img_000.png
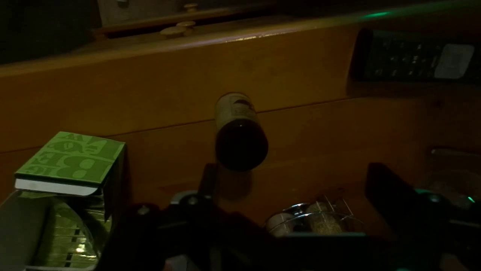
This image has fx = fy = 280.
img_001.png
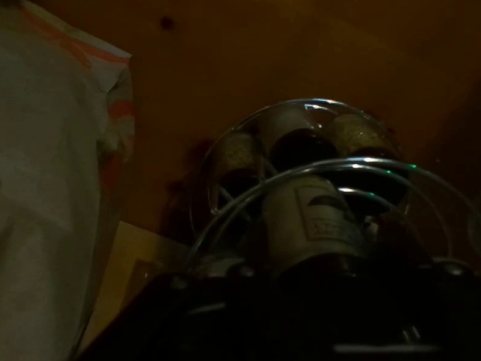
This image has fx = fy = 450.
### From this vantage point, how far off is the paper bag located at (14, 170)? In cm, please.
15.0 cm

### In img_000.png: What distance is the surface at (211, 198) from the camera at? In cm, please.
12.3 cm

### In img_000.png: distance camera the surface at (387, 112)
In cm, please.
33.0 cm

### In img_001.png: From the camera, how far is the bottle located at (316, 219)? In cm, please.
17.8 cm

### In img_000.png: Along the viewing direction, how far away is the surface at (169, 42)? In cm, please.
28.5 cm

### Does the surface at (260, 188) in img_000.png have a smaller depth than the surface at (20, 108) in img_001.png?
No

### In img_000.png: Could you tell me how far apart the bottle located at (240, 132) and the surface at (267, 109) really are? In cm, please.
9.4 cm

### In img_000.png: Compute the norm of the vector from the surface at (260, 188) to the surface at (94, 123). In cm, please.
21.5 cm

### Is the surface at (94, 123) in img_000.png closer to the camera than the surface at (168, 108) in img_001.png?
Yes

